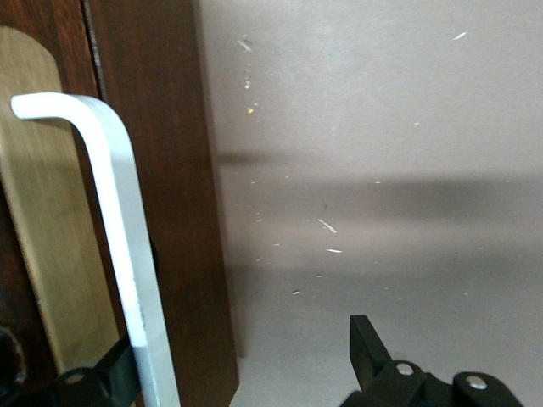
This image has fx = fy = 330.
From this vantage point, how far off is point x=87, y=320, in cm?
13.1 centimetres or so.
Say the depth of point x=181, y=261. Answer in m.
I'd estimate 0.196 metres.
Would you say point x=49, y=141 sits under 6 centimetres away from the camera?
no
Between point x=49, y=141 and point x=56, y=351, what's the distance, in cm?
7.5 centimetres or so.
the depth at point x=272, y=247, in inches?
I'd say 10.6 inches.
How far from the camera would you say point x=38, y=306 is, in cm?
I'd estimate 11.3 centimetres.
